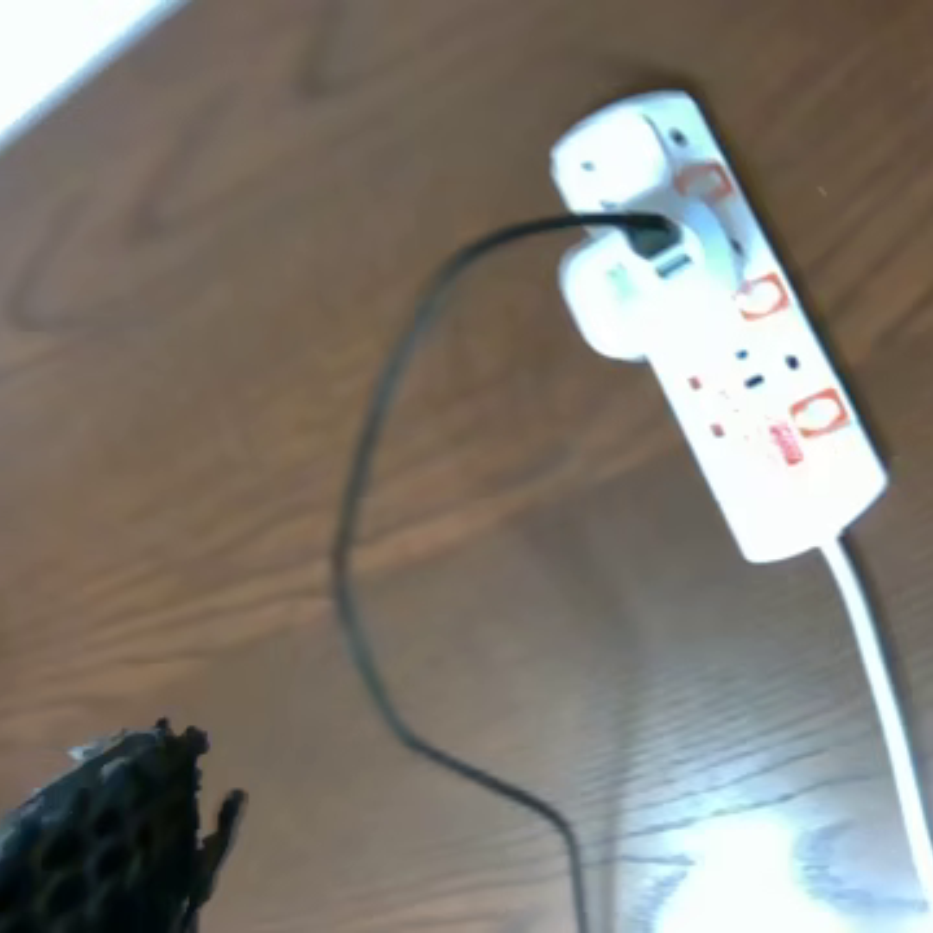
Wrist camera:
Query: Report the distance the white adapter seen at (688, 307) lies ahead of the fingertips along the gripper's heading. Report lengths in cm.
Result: About 25.1 cm.
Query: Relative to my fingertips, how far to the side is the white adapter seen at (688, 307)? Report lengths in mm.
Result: 43 mm right.
